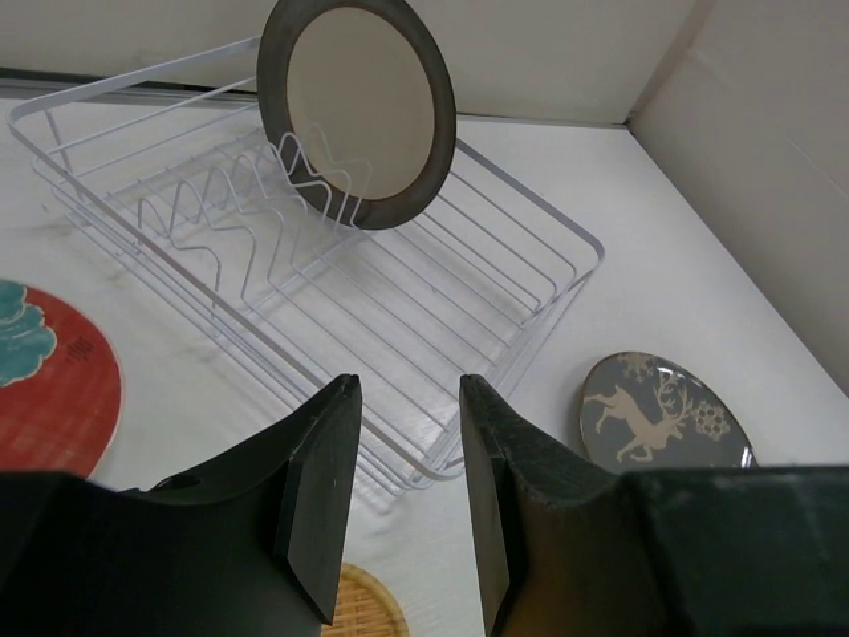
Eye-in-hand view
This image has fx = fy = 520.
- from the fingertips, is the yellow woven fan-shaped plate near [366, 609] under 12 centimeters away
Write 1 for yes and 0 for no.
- 0
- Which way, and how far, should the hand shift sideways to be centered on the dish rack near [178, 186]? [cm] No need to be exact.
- Should be 24 centimeters to the left.
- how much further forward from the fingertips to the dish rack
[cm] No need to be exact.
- That'd be 34 centimeters.
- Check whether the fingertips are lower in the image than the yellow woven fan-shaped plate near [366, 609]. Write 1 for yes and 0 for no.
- 0.
